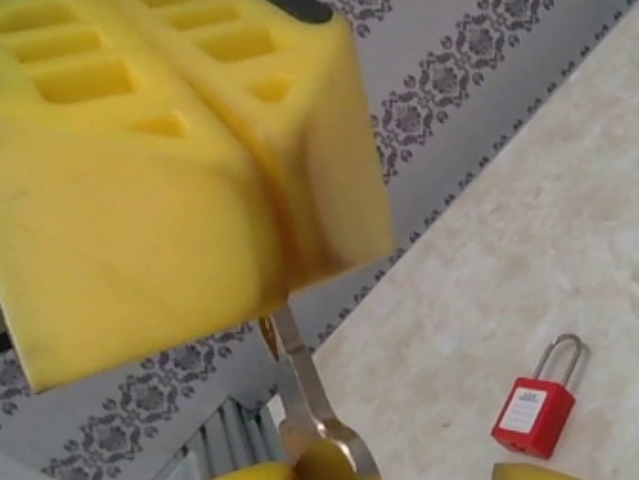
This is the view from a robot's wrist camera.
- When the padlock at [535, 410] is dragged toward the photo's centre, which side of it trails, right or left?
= right
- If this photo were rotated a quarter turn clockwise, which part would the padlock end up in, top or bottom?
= bottom
